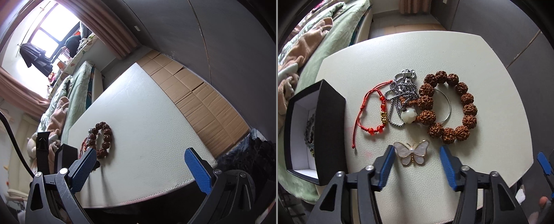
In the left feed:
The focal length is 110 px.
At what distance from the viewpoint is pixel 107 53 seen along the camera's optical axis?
1.455 m

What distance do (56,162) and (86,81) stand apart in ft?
2.935

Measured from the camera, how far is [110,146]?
232 mm

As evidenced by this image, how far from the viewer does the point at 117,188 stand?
17.1 cm

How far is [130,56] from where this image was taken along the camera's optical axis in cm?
145.4

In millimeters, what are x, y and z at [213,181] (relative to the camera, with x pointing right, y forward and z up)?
(55, 55, -47)

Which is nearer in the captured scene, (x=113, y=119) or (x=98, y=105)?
(x=113, y=119)

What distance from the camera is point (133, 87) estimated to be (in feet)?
0.900

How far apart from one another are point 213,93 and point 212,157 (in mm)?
621

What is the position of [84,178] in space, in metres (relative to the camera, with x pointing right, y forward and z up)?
(-0.051, 0.077, -0.055)

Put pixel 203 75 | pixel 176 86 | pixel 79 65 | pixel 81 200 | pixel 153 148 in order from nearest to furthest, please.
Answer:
1. pixel 153 148
2. pixel 81 200
3. pixel 203 75
4. pixel 176 86
5. pixel 79 65

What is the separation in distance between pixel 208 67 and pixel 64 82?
4.132ft

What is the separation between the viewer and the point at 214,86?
1.833 ft

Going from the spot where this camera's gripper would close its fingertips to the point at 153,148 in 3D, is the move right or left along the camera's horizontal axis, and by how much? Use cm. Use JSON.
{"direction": "right", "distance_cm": 2.1}

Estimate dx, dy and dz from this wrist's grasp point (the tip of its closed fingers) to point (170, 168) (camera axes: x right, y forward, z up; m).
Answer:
(0.044, 0.007, -0.036)

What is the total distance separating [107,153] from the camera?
0.227m

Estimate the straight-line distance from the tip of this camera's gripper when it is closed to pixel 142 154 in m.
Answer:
0.053

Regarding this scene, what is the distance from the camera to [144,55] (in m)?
1.253

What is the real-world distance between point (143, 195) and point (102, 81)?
1.698m

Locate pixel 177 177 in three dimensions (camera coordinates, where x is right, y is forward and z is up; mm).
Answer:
(53, 124, -82)

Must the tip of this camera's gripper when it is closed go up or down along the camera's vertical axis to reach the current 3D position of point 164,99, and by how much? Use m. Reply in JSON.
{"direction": "up", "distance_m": 0.072}

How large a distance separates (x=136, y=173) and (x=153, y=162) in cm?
4.0

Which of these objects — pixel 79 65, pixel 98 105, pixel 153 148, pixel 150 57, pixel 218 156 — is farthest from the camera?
pixel 79 65

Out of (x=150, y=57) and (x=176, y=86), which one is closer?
(x=176, y=86)

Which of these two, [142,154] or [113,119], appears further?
[113,119]

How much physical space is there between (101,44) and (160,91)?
1684 millimetres

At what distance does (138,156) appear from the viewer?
0.179 metres
